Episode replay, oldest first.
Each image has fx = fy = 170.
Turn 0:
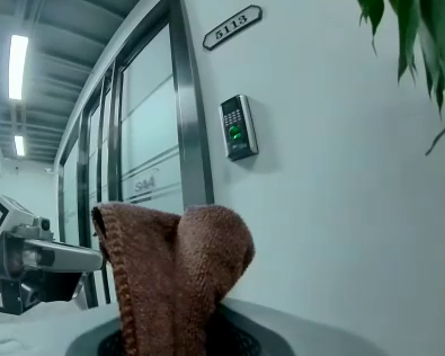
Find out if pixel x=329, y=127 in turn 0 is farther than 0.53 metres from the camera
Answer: No
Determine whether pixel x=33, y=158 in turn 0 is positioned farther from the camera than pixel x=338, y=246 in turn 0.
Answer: Yes
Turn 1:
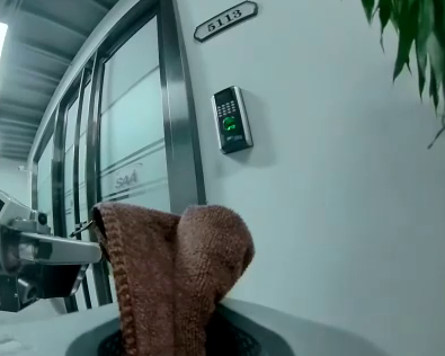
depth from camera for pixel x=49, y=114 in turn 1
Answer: Around 1.867 metres
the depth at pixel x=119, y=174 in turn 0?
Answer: Around 1.055 metres
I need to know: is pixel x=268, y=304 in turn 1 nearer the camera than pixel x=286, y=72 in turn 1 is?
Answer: Yes
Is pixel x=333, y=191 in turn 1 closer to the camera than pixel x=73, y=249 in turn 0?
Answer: No
